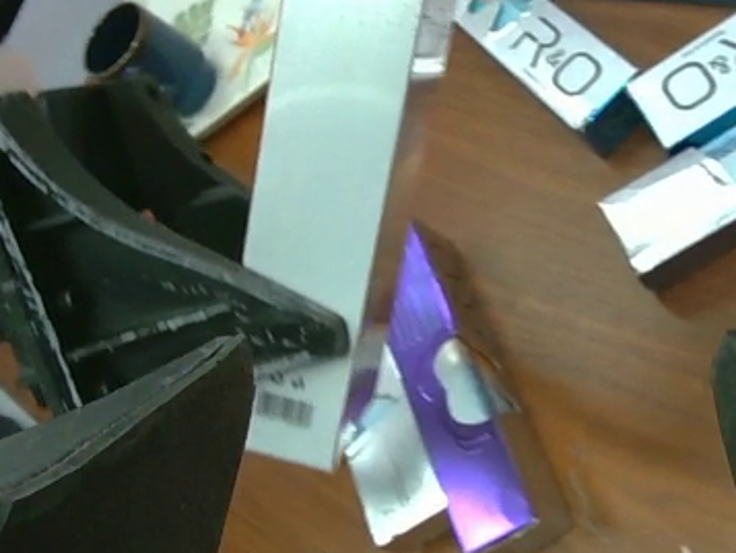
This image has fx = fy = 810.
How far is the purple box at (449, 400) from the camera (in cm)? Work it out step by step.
Actual span ≈ 5.0 cm
Endpoints: (414, 416), (503, 377)
Span in pixels = √((503 - 414)² + (416 - 377)²) = 97 px
Depth = focal length · actual span / span in pixels = 810 · 5.0 / 97 = 41.8 cm
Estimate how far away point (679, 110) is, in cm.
41.5
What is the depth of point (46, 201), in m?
0.223
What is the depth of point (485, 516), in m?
0.378
